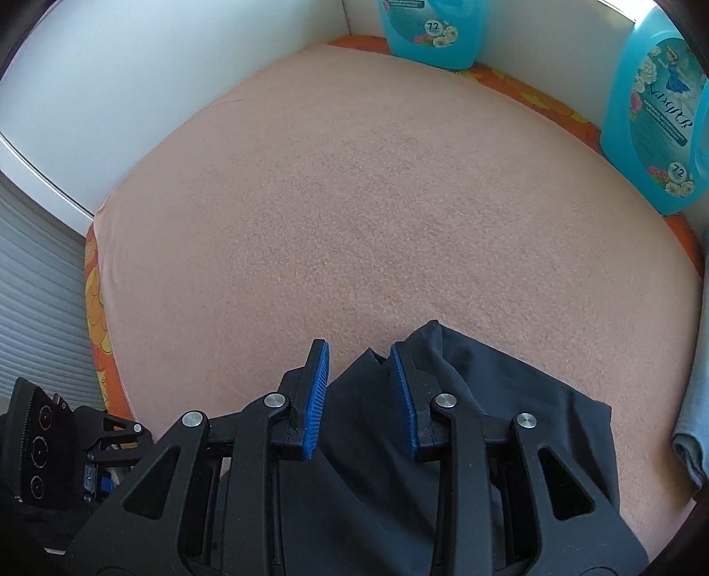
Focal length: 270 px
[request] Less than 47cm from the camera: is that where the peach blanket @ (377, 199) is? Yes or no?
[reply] Yes
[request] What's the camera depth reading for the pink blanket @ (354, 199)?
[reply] 21cm
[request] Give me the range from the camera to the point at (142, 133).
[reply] 30cm
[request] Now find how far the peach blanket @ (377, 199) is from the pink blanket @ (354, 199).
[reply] 2cm
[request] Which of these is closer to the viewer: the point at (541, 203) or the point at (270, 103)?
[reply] The point at (541, 203)
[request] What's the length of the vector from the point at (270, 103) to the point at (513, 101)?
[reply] 31cm
